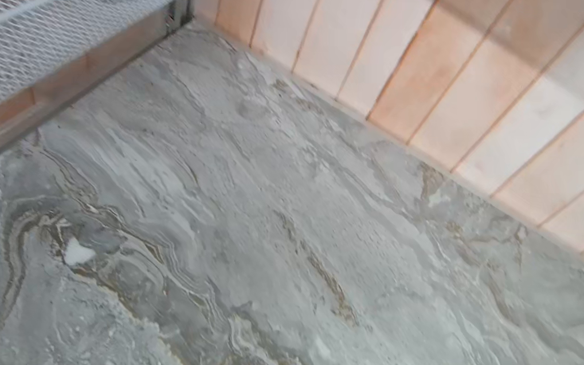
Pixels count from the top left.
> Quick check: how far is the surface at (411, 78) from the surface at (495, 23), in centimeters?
Close to 10.3 centimeters.
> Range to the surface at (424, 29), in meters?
Around 0.410 meters.
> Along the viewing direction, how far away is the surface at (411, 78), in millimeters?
Roughly 447 millimeters from the viewpoint.
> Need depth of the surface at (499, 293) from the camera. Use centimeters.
Approximately 39.8 centimeters.
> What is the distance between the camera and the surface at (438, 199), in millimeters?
Estimated at 451 millimeters.
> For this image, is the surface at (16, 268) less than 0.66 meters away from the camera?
yep
